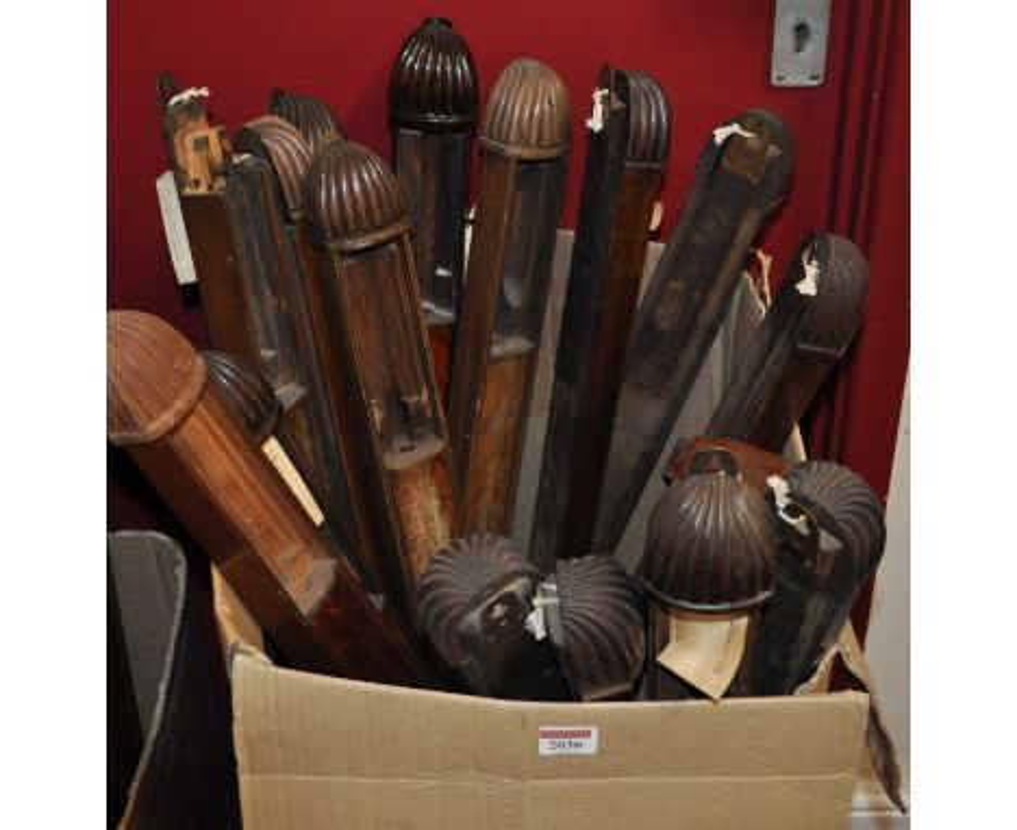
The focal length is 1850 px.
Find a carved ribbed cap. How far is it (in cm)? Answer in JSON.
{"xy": [709, 546], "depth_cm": 121.5}
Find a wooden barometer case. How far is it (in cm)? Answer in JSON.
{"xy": [600, 307], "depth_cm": 150.0}
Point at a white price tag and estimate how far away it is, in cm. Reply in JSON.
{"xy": [174, 229], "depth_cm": 150.0}
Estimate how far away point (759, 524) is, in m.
1.225
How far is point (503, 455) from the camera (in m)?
1.587
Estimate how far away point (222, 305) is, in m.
1.443
